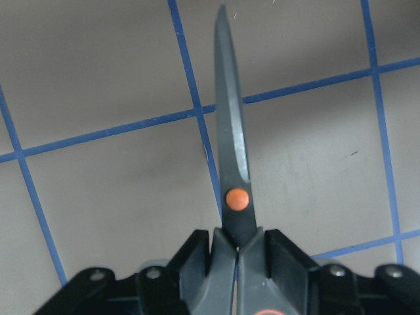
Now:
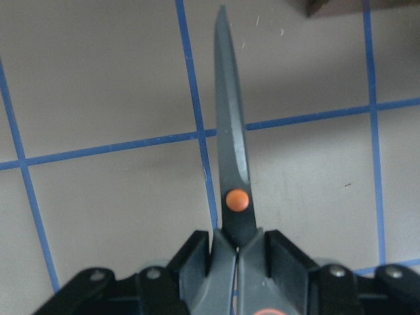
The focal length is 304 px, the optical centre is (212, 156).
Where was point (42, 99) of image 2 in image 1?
[34, 87]
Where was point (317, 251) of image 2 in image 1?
[327, 225]
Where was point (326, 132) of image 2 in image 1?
[328, 100]
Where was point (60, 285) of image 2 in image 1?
[67, 277]
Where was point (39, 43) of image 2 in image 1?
[26, 30]
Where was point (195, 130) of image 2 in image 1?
[192, 107]
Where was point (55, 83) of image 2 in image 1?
[45, 70]
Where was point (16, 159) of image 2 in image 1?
[12, 150]
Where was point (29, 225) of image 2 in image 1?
[31, 218]
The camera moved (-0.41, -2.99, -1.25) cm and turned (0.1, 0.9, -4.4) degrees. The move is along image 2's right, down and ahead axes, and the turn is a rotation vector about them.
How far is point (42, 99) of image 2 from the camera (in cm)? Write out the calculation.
In image 1: (34, 87)
Lens distortion: small
With the camera's turn undone = (34, 87) rotated by (-0.1, -0.9, 4.4) degrees = (33, 73)
Disparity in y = 73 - 99 = -26 px
Pixels from centre = 73 - 156 = -83 px
Depth = (focal length * move down - pixels from centre * move ahead) / disparity = (304 * (-2.99) - (-83) * (-1.25)) / (-26) = (-908.96 - 103.75) / (-26) = -1012.71 / (-26) = 39.0 cm
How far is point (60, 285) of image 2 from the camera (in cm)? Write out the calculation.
In image 1: (67, 277)
Lens distortion: small
With the camera's turn undone = (67, 277) rotated by (-0.1, -0.9, 4.4) degrees = (52, 267)
Disparity in y = 267 - 285 = -18 px
Pixels from centre = 267 - 156 = 111 px
Depth = (focal length * move down - pixels from centre * move ahead) / disparity = (304 * (-2.99) - 111 * (-1.25)) / (-18) = (-908.96 - (-138.75)) / (-18) = -770.21 / (-18) = 42.8 cm
